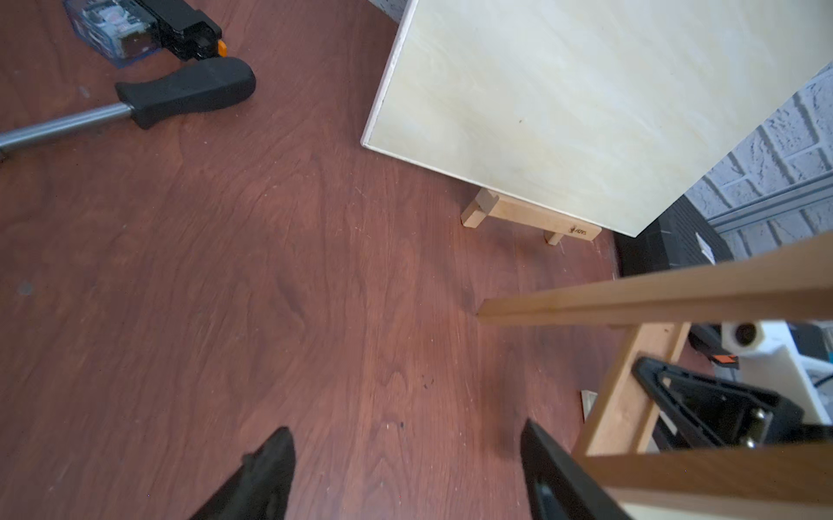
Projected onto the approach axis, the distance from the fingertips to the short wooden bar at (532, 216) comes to 0.240 metres.
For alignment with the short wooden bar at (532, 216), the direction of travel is right.
